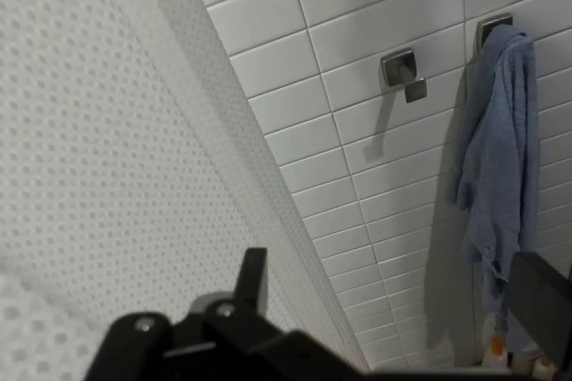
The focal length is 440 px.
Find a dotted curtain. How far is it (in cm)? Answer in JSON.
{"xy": [131, 180], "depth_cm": 29.7}
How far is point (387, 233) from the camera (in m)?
1.058
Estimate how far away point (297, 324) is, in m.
0.533
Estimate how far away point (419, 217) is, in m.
1.034
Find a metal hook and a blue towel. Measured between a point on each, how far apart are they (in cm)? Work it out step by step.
Metal hook: at (402, 70), depth: about 71.8 cm
Blue towel: at (505, 138), depth: about 73.0 cm
Offset across the image: about 20.3 cm
Depth offset = 73.0 - 71.8 = 1.2 cm
Straight-line distance = sqrt(offset across the image^2 + depth offset^2) = sqrt(20.3^2 + 1.2^2) = 20.3 cm
